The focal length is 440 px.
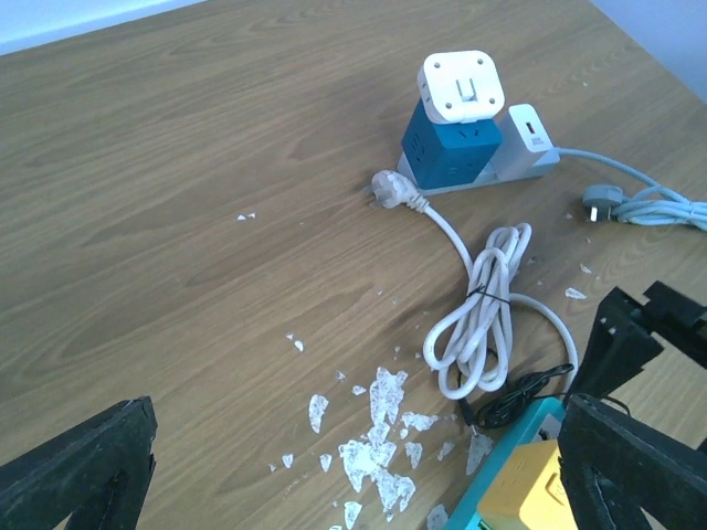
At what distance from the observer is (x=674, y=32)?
62.4 cm

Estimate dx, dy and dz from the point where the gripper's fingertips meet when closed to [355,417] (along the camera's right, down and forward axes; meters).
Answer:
(0.002, 0.079, 0.234)

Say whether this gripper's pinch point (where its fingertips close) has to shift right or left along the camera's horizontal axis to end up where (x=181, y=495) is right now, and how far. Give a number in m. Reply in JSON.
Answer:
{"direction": "left", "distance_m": 0.114}

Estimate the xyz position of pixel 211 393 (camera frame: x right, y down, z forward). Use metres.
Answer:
(-0.102, 0.091, 0.315)

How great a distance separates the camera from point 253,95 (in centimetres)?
43.9

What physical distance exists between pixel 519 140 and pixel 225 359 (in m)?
0.31

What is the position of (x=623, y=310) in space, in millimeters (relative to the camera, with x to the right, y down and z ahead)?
(166, 25, 262)

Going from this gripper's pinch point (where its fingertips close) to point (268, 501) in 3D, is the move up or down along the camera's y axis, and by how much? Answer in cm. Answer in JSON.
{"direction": "down", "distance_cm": 12.5}

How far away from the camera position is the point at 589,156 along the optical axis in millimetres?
479

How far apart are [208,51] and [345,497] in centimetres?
44.2

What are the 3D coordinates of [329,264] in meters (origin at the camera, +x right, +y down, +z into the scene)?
(-0.019, -0.005, 0.378)

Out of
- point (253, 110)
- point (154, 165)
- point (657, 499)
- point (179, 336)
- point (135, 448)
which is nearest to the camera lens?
point (657, 499)

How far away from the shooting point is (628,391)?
1.264 feet

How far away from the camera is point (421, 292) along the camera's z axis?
0.39m

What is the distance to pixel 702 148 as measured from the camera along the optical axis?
556 millimetres

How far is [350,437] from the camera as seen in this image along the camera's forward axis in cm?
32.3

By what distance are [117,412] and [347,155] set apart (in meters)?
0.38

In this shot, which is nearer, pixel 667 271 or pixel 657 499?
pixel 657 499

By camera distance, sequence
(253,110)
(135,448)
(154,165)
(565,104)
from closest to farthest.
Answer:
1. (135,448)
2. (154,165)
3. (253,110)
4. (565,104)

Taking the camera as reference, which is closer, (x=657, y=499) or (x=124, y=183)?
(x=657, y=499)

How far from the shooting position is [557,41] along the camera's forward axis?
0.59 metres

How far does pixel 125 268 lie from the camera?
340mm

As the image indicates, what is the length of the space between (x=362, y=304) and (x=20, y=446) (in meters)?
0.26

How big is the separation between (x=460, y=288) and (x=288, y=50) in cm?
32.0

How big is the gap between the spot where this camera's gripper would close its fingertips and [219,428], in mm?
245

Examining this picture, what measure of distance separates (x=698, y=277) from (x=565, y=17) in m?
0.41

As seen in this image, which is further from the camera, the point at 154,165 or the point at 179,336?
the point at 154,165
